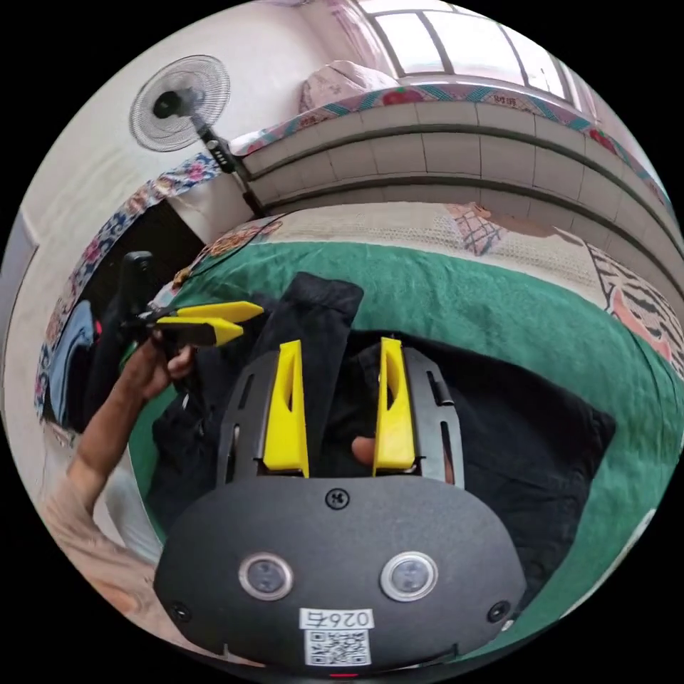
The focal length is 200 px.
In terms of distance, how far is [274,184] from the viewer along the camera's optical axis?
1.082 metres

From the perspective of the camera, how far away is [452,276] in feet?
0.914

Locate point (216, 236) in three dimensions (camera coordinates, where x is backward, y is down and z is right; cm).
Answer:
(-103.0, -71.1, -82.6)

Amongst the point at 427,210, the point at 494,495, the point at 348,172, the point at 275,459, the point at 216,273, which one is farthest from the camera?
the point at 348,172

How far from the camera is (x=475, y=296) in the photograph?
24.9 centimetres

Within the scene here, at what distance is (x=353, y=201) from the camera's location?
1017 millimetres

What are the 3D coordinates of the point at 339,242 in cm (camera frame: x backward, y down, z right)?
(-42.9, -24.2, -0.9)

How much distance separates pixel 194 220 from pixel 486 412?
1543 millimetres

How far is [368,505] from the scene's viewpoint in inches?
1.69

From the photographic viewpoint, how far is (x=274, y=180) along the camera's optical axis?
105.1 cm

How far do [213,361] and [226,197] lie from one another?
133.5 centimetres

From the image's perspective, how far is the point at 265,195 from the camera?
119.6 centimetres

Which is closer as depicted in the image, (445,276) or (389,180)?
(445,276)

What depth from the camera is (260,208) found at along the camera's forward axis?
979mm

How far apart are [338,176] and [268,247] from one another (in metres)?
0.783

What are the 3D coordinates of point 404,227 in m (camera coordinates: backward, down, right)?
(-0.413, -0.282, 0.145)

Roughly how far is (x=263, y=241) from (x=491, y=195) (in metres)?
1.049

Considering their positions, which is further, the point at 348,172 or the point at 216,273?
the point at 348,172

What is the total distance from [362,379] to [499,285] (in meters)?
0.254

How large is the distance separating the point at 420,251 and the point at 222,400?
45.0 centimetres

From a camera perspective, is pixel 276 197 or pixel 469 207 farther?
pixel 276 197

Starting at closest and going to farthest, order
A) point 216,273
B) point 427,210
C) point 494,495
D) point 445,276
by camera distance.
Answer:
point 494,495, point 445,276, point 427,210, point 216,273

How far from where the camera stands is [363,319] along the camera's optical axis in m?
0.297
